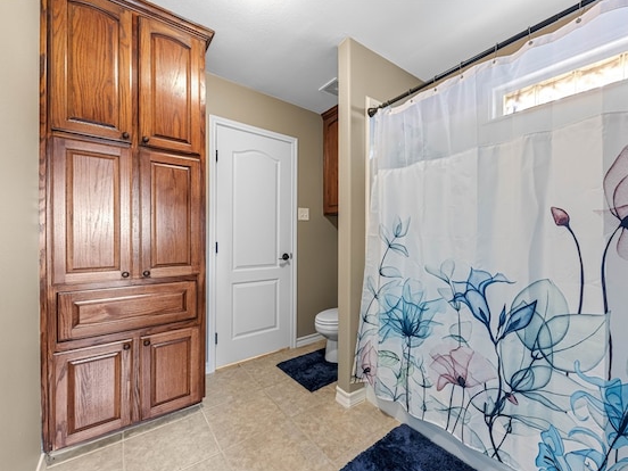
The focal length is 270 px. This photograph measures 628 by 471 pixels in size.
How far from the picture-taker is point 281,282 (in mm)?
2732

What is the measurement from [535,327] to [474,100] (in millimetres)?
997

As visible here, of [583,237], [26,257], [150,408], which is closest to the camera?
[583,237]

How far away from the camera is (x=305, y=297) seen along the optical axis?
9.45ft

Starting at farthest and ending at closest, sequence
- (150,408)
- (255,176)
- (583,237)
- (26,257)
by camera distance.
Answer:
(255,176), (150,408), (26,257), (583,237)

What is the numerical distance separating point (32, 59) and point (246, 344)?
2.26 m

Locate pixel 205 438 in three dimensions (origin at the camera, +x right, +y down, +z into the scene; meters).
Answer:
(-0.60, 1.14, 1.53)

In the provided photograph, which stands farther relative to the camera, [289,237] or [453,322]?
[289,237]

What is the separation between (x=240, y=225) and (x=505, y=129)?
81.6 inches

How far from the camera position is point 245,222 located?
2531 mm

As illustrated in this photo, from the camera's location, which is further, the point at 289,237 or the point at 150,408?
the point at 289,237

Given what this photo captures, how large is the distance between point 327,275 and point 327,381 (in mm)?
1168

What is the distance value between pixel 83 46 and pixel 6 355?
1.46 meters

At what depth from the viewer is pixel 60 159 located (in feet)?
4.61

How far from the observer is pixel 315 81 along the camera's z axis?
92.8 inches

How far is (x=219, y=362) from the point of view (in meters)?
2.36

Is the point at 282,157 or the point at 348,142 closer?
the point at 348,142

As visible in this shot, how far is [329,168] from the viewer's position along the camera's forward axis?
2919 mm

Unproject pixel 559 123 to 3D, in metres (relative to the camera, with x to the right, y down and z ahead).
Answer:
(0.90, -0.41, 0.95)

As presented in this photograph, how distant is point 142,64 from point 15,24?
56 cm

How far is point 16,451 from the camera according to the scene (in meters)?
1.06

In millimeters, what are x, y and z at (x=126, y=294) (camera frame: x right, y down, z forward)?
(-1030, 326, 1549)

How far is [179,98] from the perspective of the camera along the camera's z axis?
5.59ft
